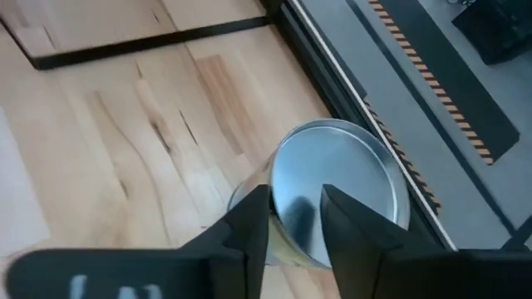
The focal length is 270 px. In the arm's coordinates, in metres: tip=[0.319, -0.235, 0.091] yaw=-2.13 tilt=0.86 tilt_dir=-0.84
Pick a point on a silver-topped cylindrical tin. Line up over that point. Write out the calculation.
Silver-topped cylindrical tin: at (349, 166)
Where the gripper would land: (295, 196)
Offset right in the picture ≈ 0.025 m
Offset up in the picture ≈ 0.016 m
Picture right, in the arm's axes = (cos(yaw), sin(yaw)) = (cos(-2.13), sin(-2.13)) = (-0.531, -0.848)
Picture up, in the arm's axes = (-sin(yaw), cos(yaw)) = (0.848, -0.531)
Move = offset right × picture right + offset up × picture up = 0.025 × (-0.531, -0.848) + 0.016 × (0.848, -0.531) = (0.000, -0.030) m
Goal = tip + move = (0.319, -0.235) + (0.000, -0.030) = (0.319, -0.265) m
Length of the move = √(0.000² + (-0.030)²) = 0.030 m
Lined up to begin with (within 0.02 m)? 0.030 ≥ 0.02, so no
